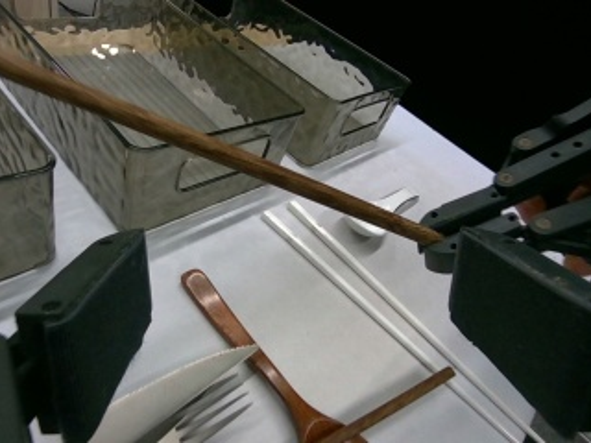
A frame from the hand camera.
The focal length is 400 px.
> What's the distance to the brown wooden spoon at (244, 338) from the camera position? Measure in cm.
23.9
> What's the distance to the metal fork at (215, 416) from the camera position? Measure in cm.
20.7
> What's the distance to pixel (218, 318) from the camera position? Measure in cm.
24.4
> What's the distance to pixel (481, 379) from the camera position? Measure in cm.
29.3
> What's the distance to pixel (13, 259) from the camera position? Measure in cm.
20.8
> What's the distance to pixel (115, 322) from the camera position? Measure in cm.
7.6
